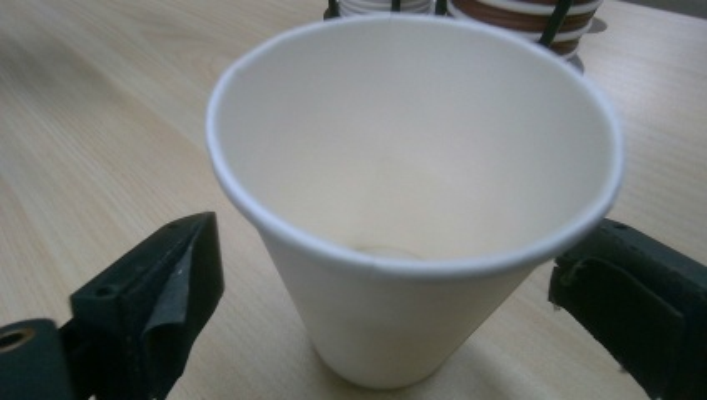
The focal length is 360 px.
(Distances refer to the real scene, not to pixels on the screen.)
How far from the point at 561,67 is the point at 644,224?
0.421 ft

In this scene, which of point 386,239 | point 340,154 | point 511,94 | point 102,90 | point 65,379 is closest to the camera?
point 65,379

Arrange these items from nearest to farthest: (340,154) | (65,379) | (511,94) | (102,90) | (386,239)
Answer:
(65,379)
(511,94)
(340,154)
(386,239)
(102,90)

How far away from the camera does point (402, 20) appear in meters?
0.091

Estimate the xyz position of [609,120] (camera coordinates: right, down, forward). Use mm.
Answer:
(48, -15, 67)

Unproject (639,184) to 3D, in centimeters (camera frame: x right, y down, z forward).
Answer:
(14.4, -0.8, 18.0)

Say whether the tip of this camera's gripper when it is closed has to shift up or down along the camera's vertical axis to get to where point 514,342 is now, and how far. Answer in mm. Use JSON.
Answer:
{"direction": "down", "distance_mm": 44}

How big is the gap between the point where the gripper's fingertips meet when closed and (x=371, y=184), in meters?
0.015

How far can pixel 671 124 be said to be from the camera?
0.215m

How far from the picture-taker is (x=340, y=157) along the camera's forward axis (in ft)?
0.368

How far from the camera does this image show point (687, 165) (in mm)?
189

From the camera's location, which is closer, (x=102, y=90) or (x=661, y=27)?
(x=102, y=90)

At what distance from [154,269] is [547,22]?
0.705 feet

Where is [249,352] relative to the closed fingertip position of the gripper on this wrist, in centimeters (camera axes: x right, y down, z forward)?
(-4.5, 4.7, 1.5)

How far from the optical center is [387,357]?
80 millimetres

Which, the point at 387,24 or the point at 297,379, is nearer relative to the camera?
the point at 387,24

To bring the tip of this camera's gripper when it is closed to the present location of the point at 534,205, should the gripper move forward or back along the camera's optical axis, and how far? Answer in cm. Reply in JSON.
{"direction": "back", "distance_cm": 3.6}

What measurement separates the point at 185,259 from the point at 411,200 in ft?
0.233

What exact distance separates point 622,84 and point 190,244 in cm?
29.6

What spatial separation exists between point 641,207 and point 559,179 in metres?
0.136

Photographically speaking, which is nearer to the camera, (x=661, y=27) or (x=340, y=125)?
(x=340, y=125)

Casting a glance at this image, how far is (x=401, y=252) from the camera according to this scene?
0.137m

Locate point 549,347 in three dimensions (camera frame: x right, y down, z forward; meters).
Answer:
(0.069, 0.052, 0.126)

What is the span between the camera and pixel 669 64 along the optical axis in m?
0.267

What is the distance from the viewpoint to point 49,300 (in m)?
0.142

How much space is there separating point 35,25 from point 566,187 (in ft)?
1.494

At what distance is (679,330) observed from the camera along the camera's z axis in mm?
59
